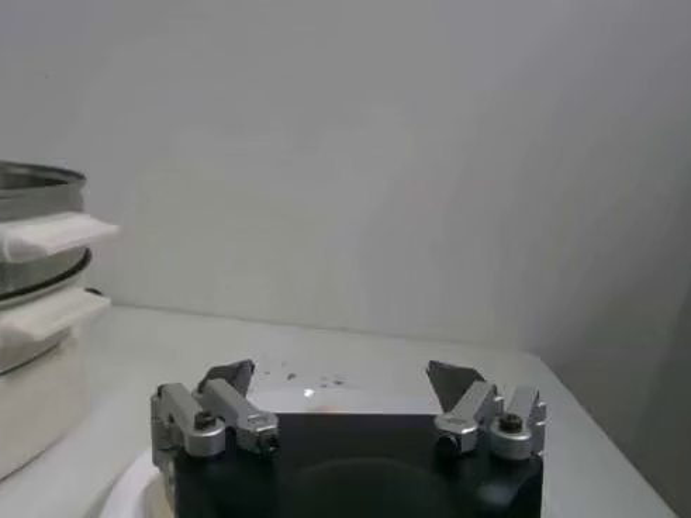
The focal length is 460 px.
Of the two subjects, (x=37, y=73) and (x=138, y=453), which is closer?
(x=138, y=453)

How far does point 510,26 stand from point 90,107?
569mm

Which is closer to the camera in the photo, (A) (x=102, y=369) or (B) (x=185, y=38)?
(A) (x=102, y=369)

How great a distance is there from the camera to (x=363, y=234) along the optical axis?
0.624 meters

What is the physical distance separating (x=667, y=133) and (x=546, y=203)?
0.148m

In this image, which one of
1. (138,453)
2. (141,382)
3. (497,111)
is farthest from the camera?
(497,111)

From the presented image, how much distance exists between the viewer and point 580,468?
0.435 m

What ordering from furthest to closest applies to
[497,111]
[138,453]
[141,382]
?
[497,111]
[141,382]
[138,453]

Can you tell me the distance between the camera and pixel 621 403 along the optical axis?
64.5 cm

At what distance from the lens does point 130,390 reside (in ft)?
1.438

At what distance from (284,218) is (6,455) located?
40.8 cm

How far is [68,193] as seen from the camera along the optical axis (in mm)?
328

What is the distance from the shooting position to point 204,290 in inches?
26.59

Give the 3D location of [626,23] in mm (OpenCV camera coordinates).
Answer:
(316, -266, 535)

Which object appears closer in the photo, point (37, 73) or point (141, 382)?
point (141, 382)

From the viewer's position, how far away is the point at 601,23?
0.537m

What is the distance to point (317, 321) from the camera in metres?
0.664

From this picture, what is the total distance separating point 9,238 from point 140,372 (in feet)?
0.782

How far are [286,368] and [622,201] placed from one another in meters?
0.452

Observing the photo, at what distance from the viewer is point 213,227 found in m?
0.651

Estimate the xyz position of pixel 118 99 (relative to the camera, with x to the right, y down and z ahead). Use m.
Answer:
(-0.322, -0.226, 0.633)

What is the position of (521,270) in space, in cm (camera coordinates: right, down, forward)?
(22.8, 1.6, 61.3)

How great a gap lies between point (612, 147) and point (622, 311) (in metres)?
0.212
